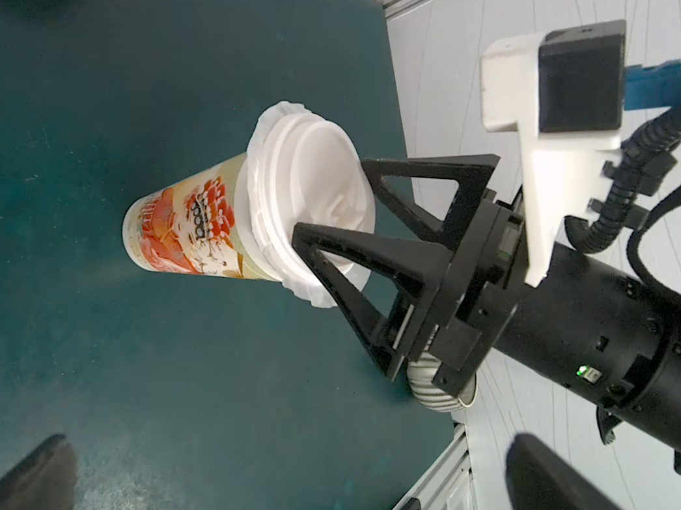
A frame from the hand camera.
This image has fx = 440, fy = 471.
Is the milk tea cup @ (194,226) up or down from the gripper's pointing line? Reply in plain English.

In the gripper frame, the vertical direction toward the milk tea cup @ (194,226) is down.

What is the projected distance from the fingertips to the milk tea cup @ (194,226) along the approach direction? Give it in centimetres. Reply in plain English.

Projected onto the approach axis, the distance from the fingertips to the milk tea cup @ (194,226) comes to 17.9 cm.

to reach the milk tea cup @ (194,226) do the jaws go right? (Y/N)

N

